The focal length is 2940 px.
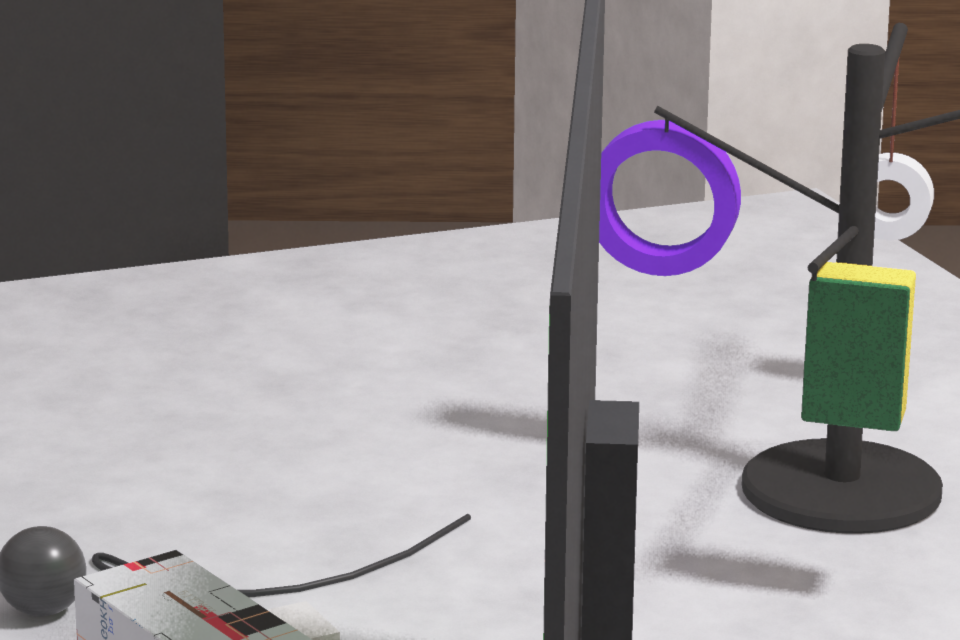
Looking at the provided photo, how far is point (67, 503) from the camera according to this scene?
2.021m

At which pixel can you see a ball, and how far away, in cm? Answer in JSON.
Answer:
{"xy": [40, 570], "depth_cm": 182.6}

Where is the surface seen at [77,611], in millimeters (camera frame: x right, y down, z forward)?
(-240, 173, 1750)

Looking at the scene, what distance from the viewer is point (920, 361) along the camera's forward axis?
2.286 meters

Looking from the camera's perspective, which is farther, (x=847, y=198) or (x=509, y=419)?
(x=509, y=419)

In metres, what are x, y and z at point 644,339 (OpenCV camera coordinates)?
(0.130, 0.015, 2.325)

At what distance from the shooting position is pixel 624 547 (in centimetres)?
142.9

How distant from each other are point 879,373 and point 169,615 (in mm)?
465

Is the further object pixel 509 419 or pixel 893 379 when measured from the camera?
pixel 509 419

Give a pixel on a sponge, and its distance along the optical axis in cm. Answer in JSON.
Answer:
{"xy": [858, 346], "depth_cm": 182.0}

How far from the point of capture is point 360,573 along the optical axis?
1.914 meters

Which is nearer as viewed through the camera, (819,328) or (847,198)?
(819,328)

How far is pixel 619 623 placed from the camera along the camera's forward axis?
144.4 centimetres

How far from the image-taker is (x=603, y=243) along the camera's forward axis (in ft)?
6.666

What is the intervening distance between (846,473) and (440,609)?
0.329m

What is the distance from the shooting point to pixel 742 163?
276.3cm

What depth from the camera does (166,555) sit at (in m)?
1.776

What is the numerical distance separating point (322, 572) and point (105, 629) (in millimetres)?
229

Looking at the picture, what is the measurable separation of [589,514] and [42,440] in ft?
2.596
